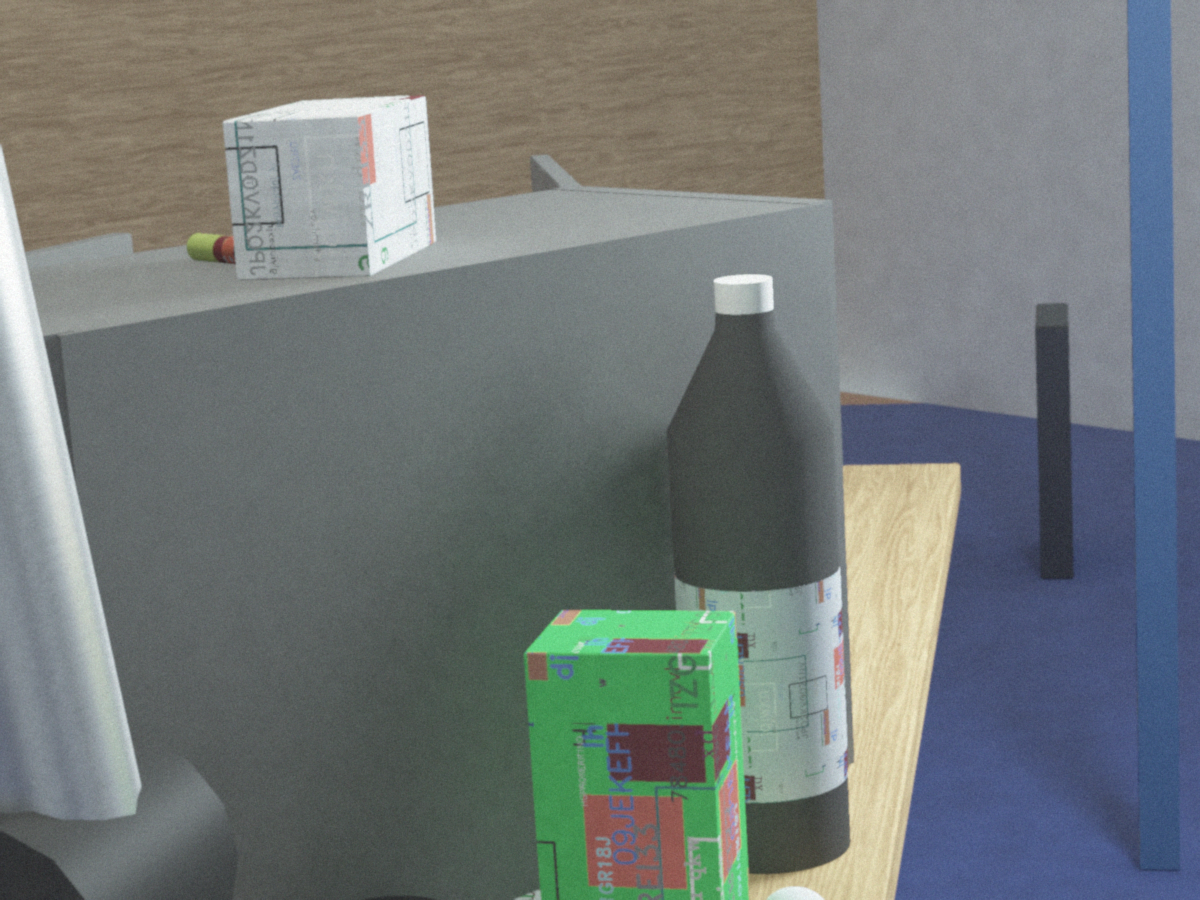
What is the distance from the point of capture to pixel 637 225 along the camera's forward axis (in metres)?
1.324

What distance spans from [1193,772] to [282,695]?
2.235m

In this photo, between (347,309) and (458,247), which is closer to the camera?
(347,309)

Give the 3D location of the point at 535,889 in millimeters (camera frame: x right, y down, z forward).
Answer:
(-34, 232, 1286)

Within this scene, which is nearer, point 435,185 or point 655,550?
point 655,550

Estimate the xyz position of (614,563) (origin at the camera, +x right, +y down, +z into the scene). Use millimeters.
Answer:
(8, 60, 1297)

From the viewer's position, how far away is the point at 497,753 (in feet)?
4.124

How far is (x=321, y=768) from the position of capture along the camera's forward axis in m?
1.182

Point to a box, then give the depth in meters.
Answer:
(329, 187), 1.180 meters

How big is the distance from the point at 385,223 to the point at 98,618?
0.331 meters

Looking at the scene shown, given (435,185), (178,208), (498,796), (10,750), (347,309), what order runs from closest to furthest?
1. (10,750)
2. (347,309)
3. (498,796)
4. (178,208)
5. (435,185)

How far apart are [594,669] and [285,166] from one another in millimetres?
292

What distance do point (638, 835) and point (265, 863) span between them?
187 millimetres

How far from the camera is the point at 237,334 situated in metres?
1.121

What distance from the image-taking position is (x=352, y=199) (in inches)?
46.42

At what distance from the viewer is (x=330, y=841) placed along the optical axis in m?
1.191

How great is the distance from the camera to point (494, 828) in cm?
126.2

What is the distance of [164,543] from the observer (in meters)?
1.107
